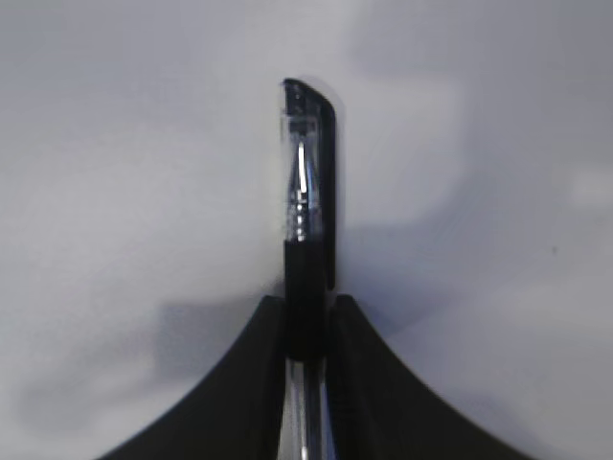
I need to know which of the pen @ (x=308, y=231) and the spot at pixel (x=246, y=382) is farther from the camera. The pen @ (x=308, y=231)
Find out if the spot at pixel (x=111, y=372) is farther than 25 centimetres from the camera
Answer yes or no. No
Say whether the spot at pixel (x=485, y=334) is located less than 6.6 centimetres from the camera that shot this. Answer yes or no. No
